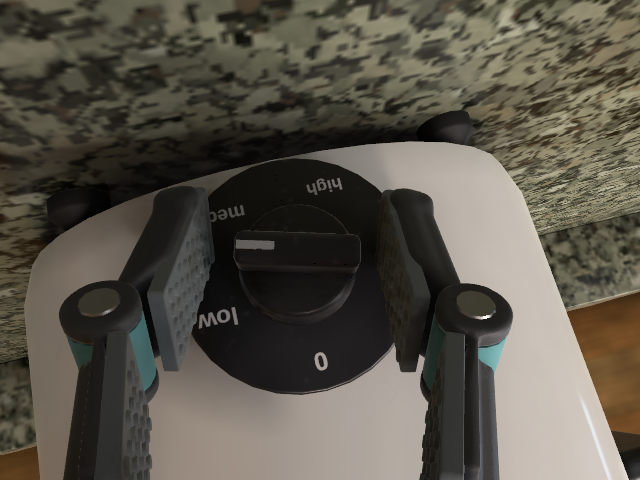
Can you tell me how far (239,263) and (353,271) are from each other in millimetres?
30

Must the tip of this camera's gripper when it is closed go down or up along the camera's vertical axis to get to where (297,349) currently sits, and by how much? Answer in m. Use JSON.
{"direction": "down", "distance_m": 0.028}

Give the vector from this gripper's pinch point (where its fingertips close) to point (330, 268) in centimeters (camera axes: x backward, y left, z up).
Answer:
(0.5, -1.0, -0.4)

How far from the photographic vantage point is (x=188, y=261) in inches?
4.82

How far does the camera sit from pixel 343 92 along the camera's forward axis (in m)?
0.165

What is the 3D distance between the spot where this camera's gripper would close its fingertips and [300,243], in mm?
7

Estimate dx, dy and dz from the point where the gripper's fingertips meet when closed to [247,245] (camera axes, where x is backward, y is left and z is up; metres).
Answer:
(0.008, 0.011, 0.002)

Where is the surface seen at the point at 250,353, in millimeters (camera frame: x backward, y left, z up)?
(-146, 20, -32)

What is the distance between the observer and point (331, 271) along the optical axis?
135mm

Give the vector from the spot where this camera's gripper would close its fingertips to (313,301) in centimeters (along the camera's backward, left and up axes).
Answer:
(-0.1, -0.5, -1.3)

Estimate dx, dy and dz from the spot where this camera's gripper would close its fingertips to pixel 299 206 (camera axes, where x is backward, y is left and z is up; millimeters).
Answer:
(-8, -1, 13)

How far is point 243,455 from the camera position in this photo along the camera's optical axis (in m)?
0.141

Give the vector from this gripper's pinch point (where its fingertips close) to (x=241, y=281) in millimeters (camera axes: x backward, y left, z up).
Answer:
(-9, 15, -8)

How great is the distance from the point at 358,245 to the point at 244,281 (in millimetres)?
33

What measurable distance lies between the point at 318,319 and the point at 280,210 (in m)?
0.032

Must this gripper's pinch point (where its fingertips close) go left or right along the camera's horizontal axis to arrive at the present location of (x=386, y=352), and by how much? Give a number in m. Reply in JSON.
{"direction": "right", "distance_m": 0.026}

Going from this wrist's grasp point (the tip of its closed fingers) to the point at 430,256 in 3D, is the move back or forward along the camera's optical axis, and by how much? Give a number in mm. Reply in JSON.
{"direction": "back", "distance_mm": 21}

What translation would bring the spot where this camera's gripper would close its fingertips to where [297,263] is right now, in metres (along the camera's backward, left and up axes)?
(0.007, -0.001, -0.003)

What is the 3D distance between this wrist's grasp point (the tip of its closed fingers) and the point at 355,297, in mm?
27

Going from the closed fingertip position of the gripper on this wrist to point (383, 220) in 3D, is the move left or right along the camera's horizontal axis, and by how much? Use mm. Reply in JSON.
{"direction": "right", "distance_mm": 24}
